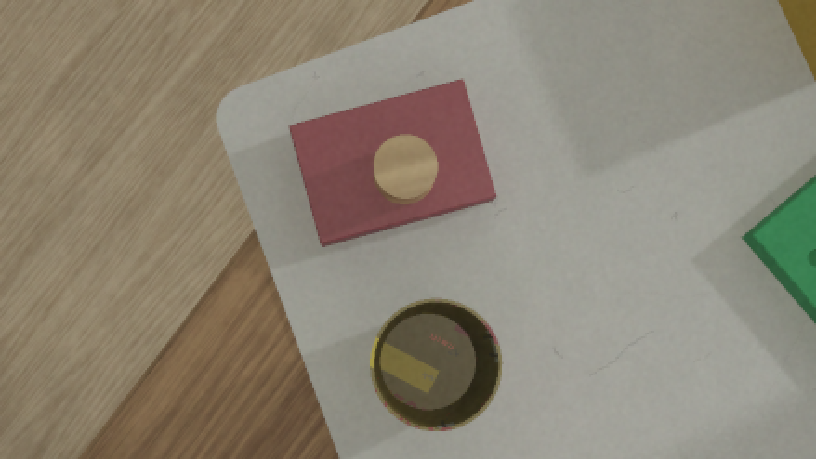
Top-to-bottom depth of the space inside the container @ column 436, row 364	57 mm
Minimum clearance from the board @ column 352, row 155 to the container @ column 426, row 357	29 mm
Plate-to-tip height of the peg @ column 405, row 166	18 mm
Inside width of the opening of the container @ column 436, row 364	37 mm
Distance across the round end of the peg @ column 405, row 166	21 mm
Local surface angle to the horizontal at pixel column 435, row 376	0 deg
